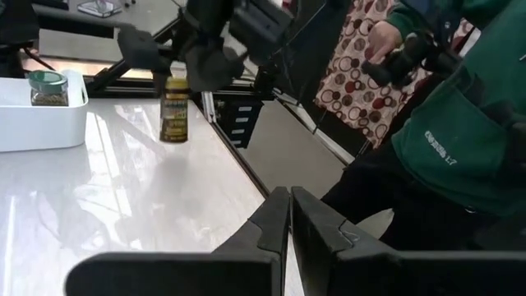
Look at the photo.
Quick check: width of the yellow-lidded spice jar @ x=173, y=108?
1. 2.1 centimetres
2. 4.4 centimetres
2
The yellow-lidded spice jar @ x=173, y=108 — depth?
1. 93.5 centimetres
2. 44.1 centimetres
2
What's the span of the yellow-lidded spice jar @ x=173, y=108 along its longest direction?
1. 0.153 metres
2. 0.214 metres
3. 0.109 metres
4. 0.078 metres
3
